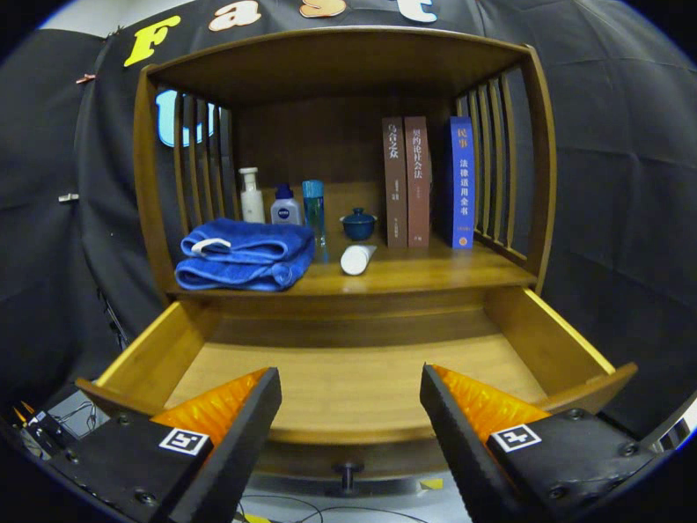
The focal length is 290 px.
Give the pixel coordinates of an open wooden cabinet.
(345, 61)
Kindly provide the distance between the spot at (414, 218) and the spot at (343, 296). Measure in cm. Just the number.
24.4
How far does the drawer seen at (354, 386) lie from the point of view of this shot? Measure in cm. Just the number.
33.0
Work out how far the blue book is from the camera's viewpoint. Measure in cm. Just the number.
45.8
